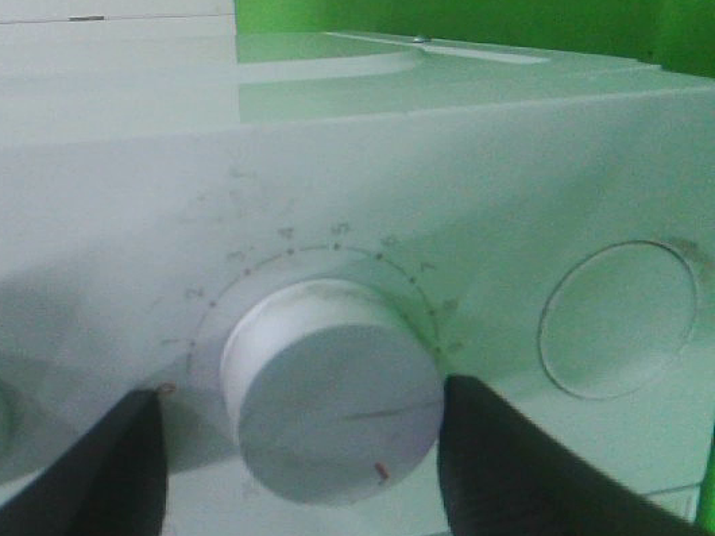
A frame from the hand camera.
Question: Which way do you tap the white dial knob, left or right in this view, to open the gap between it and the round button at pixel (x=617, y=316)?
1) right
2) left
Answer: 2

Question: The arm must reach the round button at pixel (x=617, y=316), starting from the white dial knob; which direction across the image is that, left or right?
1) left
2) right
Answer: 2

